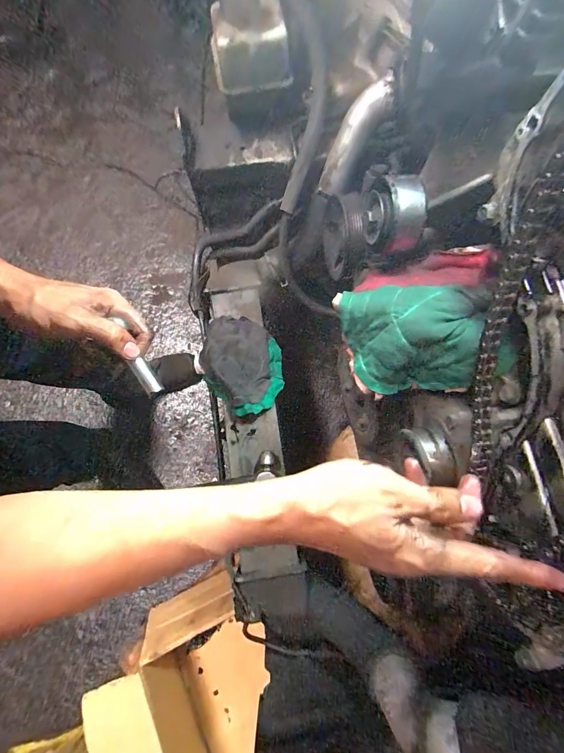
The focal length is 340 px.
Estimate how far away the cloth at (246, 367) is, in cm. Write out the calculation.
Edge pixels: (241, 317), (241, 418)
True size ≈ 17.7 cm
Size in the image = 418 − 317 = 101 px
Distance = focal length × true size ÷ size in the image = 340 × 17.7 ÷ 101 = 59.6 cm
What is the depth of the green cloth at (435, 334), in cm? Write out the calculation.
Edge pixels: (347, 346), (509, 336)
True size ≈ 15.6 cm
Size in the image = √((509 − 347)² + (346 − 336)²) = 162 px
Distance = focal length × true size ÷ size in the image = 340 × 15.6 ÷ 162 = 32.7 cm
